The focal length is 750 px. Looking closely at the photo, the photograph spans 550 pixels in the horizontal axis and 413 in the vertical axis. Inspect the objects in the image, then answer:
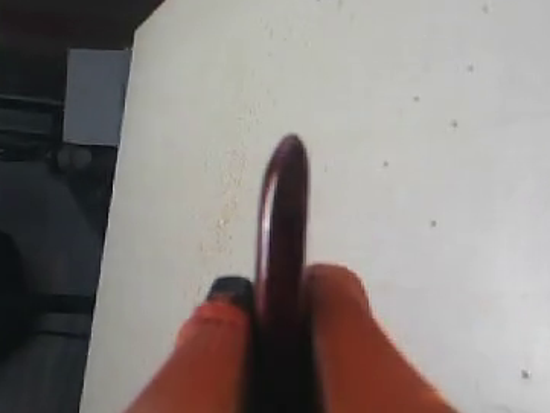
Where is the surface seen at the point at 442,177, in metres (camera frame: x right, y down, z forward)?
(0.051, -0.009, 0.230)

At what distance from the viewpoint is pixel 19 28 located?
5.208 ft

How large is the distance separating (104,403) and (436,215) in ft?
1.799

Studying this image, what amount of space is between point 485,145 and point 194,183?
317 mm

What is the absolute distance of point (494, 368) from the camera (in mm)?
201

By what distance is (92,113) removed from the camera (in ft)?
5.107

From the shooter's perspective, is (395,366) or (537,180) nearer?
(395,366)

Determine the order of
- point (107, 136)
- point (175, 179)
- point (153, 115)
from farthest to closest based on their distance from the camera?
point (107, 136) > point (153, 115) > point (175, 179)

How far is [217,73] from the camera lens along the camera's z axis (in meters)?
0.487

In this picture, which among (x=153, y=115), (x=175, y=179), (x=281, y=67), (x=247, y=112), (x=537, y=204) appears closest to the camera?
(x=537, y=204)

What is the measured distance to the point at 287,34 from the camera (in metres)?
0.370

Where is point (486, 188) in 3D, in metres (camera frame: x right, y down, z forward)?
(0.059, -0.005, 0.210)

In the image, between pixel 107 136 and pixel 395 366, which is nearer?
pixel 395 366

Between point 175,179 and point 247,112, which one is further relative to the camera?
point 175,179

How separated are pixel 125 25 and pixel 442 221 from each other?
1.532 metres

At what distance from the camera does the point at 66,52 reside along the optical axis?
1.615 m

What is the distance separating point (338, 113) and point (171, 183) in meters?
0.288

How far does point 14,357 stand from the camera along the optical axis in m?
1.888

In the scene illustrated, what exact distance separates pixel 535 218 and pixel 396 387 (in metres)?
0.119

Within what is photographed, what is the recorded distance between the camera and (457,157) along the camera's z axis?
22.3cm

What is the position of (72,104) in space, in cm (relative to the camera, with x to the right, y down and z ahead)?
(-41.9, -21.1, 154.2)

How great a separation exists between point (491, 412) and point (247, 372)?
0.425ft

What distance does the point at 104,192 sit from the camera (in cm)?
190.6
